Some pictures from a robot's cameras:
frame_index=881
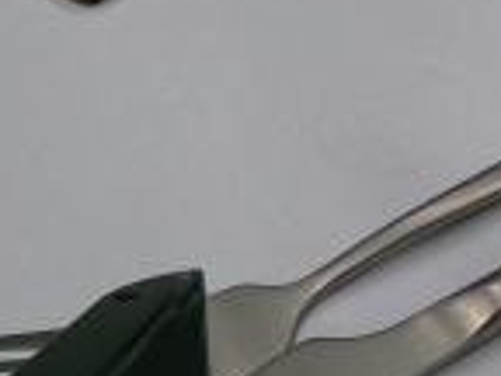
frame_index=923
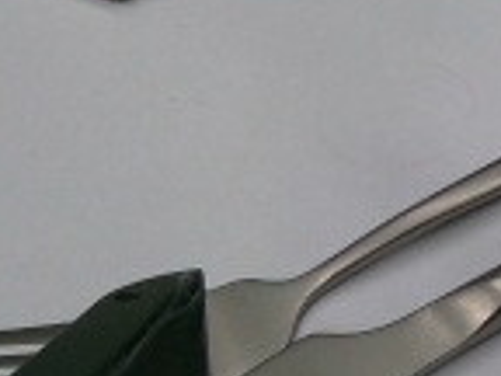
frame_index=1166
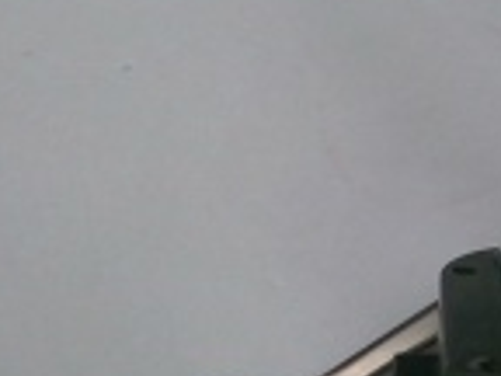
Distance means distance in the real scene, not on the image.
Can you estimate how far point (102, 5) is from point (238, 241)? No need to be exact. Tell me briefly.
~0.06 meters
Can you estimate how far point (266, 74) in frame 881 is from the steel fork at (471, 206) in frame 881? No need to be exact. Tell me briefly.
About 0.07 meters apart.
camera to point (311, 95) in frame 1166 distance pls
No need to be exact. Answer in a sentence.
It's roughly 0.14 meters from the lens.
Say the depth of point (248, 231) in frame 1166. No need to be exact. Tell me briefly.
Maybe 0.13 meters.
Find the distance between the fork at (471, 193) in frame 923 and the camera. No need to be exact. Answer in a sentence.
I'd estimate 0.16 meters.
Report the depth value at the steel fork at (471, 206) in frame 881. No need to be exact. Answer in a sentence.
The camera is 0.16 meters from the steel fork at (471, 206) in frame 881.
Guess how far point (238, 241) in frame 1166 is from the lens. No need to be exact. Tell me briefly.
0.13 meters or so.
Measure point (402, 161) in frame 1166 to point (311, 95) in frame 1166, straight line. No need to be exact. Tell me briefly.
Close to 0.02 meters.
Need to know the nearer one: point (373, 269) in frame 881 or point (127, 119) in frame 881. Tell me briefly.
Should be point (373, 269) in frame 881.
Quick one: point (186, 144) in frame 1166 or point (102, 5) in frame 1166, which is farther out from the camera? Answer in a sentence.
Point (102, 5) in frame 1166 is the farther one.
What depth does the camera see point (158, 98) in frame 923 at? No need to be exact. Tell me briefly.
0.21 meters.
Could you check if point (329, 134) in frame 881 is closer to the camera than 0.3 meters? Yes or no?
Yes.
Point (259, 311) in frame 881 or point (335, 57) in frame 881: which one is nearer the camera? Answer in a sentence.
The closer one is point (259, 311) in frame 881.
